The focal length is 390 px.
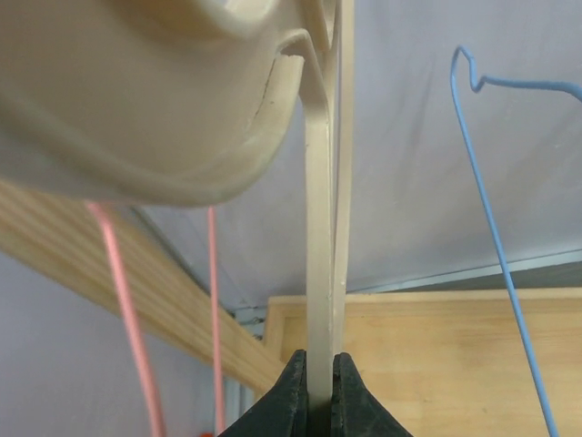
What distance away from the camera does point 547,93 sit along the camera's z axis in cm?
42.0

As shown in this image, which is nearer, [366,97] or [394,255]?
[366,97]

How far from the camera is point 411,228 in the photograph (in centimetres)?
58.7

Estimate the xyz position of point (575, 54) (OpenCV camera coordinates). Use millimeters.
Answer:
(289, -167, 374)

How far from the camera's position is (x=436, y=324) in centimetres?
52.0

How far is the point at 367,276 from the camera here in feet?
1.929

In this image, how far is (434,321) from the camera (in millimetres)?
522

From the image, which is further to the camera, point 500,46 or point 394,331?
point 394,331

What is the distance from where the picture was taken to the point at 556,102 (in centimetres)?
43.1

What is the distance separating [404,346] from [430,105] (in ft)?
1.029

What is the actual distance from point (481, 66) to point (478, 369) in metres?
0.367

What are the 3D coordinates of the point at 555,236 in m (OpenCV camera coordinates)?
(0.385, 0.026, 0.538)

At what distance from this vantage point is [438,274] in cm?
56.2

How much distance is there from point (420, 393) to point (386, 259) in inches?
7.47

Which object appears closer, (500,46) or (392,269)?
(500,46)

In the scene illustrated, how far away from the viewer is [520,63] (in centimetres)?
38.3

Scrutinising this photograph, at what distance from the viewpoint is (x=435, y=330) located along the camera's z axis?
51.8 centimetres

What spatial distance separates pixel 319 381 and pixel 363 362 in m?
0.483

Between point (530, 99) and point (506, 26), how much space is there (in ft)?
0.385

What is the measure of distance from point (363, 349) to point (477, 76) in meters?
0.368

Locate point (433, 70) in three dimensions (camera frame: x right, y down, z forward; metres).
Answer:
(0.145, -0.150, 0.388)
